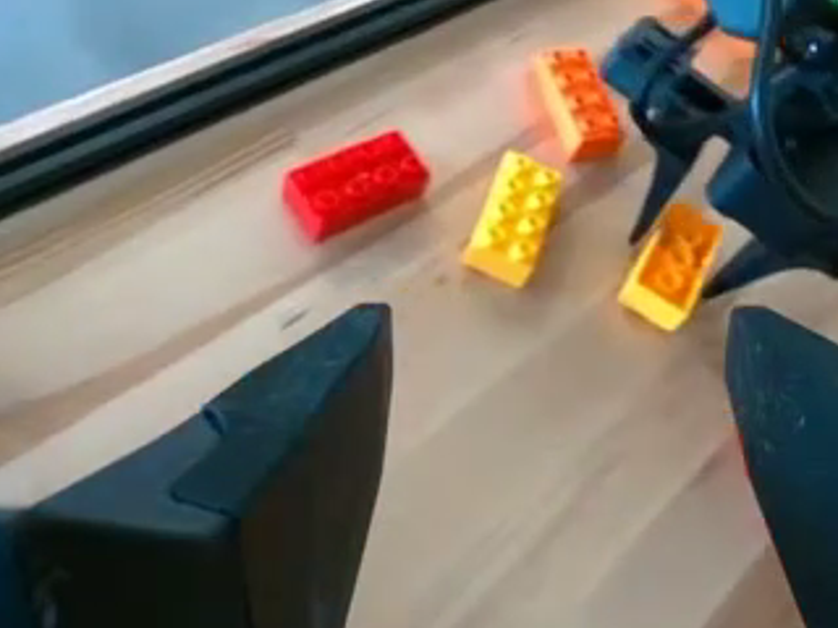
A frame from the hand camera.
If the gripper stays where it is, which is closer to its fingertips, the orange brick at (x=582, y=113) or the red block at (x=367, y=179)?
the red block

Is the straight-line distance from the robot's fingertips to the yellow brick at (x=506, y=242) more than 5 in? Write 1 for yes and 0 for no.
1

